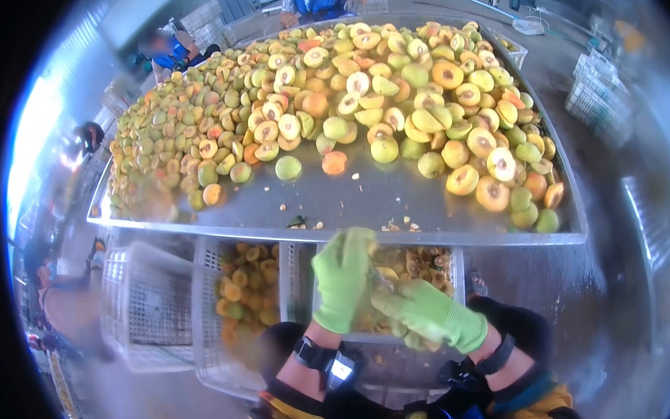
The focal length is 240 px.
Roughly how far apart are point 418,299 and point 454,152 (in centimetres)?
31.6

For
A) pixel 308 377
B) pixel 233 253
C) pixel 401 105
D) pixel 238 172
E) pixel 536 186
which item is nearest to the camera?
pixel 308 377

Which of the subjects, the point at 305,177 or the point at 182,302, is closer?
the point at 305,177

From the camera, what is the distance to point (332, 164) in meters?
0.518

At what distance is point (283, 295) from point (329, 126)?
0.422 m

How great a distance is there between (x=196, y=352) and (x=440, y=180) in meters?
0.843

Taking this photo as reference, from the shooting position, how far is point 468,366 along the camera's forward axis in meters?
0.210

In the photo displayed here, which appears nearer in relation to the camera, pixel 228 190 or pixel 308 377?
pixel 308 377

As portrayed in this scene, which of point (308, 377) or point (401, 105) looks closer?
point (308, 377)

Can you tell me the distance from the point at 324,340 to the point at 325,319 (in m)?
0.032

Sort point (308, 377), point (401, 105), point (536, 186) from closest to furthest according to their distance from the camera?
point (308, 377) < point (536, 186) < point (401, 105)

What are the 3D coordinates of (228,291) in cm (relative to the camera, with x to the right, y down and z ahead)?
(-34.4, 24.9, 65.4)

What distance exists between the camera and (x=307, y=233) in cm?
41.5

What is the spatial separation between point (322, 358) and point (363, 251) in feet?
0.488

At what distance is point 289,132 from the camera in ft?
1.787

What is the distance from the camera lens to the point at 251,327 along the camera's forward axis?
0.666 m

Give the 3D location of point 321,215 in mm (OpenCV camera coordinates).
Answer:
(-28, 12, 483)

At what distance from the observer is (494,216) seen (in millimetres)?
396

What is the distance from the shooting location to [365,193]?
48.1 centimetres

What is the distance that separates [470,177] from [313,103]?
0.395 metres

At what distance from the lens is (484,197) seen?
37.7cm

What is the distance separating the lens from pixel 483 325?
203mm

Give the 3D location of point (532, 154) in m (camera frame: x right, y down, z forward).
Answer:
(0.425, -0.132, 0.370)
